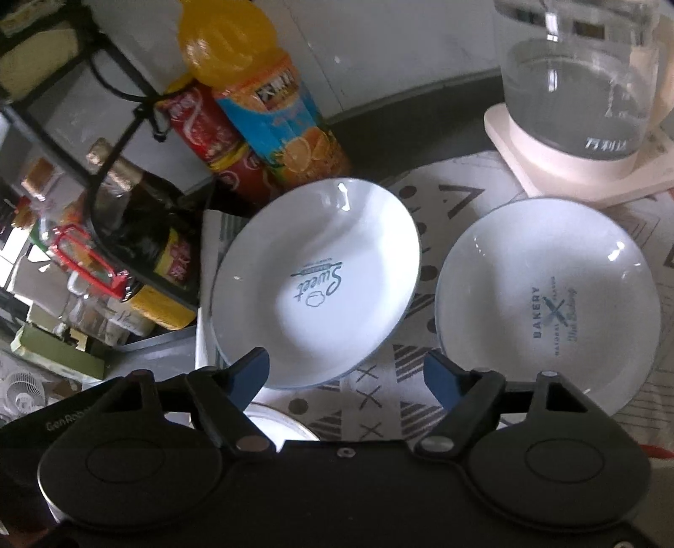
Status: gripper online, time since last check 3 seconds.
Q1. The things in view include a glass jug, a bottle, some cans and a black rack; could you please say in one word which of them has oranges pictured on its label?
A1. Bottle

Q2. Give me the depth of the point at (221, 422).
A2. 0.062 meters.

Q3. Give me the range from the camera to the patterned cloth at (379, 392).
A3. 0.225 meters.

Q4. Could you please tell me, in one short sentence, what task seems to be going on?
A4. The gripper seems to be getting ready to handle the white dishes.

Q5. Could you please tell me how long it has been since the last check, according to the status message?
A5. 3 seconds

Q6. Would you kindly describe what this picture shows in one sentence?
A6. A black two-jawed gripper is held over a counter with two white printed dishes on a patterned cloth, near a glass jug, an orange drink bottle, red cans and a black rack of bottles.

